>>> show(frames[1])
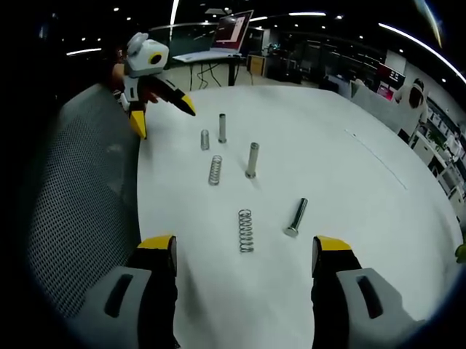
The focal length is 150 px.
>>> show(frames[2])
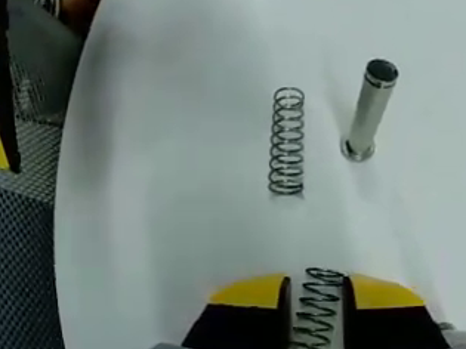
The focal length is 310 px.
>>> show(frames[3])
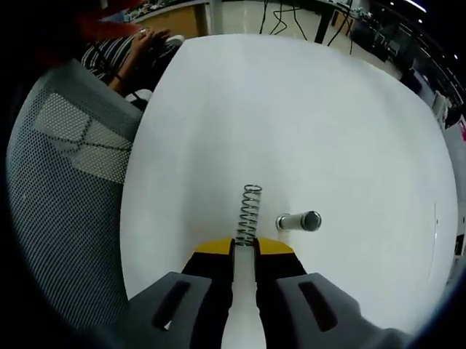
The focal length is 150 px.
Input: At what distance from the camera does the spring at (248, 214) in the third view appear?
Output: I'd estimate 129 mm.
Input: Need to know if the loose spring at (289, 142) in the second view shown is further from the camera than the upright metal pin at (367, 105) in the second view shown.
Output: yes
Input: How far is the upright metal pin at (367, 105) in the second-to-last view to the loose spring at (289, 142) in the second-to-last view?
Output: I'd say 52 mm.
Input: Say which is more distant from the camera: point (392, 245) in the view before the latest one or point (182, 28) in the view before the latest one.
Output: Point (182, 28) in the view before the latest one is further.
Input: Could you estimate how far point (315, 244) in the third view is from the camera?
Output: It's roughly 118 mm from the lens.
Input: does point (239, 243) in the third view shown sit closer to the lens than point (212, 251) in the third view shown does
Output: no
